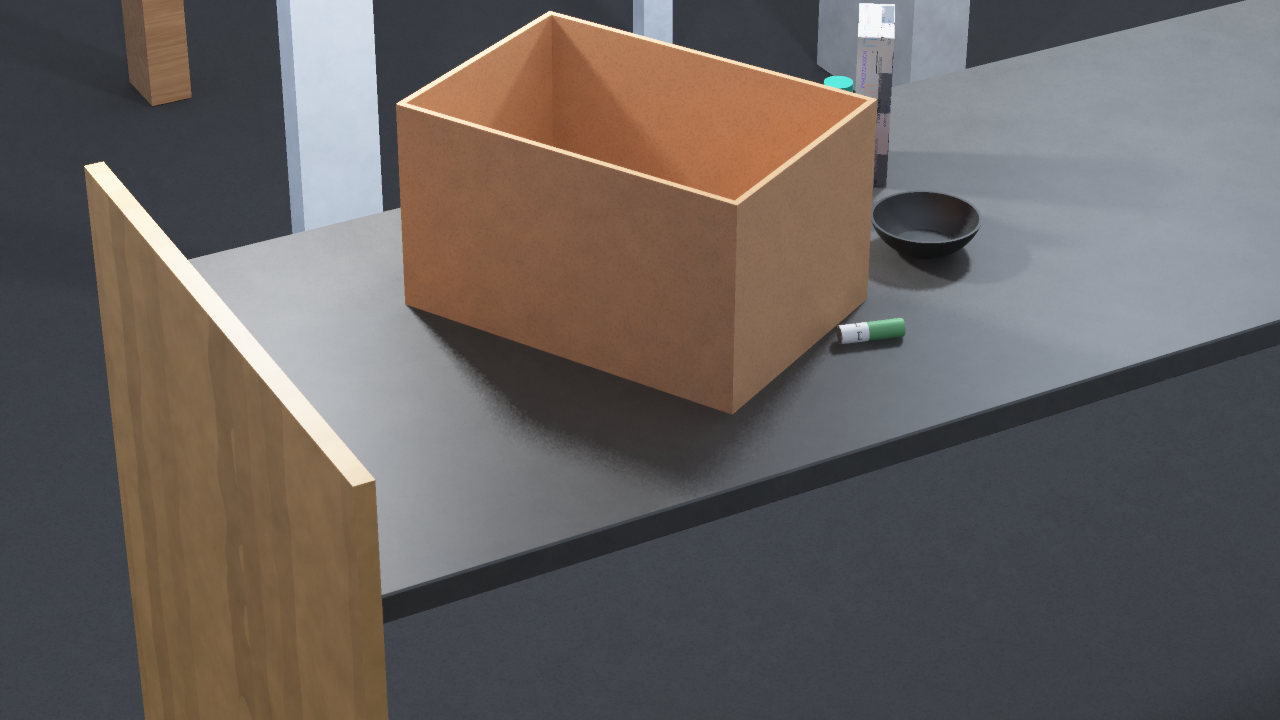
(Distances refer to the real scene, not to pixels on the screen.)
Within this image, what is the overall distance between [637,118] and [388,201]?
207.6cm

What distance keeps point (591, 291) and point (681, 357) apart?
0.355ft

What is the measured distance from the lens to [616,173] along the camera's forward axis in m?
2.58

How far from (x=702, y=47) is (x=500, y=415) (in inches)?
114.61

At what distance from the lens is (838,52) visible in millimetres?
5295

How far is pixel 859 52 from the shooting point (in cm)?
294.5

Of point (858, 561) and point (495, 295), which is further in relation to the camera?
point (858, 561)

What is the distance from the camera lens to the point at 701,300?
8.486 ft

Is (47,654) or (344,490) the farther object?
(47,654)

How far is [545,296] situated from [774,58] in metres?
2.79

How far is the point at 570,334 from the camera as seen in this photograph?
106.17 inches

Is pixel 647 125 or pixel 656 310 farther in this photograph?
pixel 647 125

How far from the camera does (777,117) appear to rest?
9.085ft

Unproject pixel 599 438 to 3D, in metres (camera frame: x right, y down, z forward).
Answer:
(-0.037, 0.072, 2.591)

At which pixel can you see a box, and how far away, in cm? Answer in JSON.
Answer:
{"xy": [877, 74], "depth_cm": 295.6}

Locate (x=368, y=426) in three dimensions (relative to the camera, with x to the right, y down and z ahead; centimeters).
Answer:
(-25.1, 6.1, 260.8)

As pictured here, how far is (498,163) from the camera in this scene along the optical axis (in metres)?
2.65

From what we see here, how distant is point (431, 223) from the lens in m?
2.73
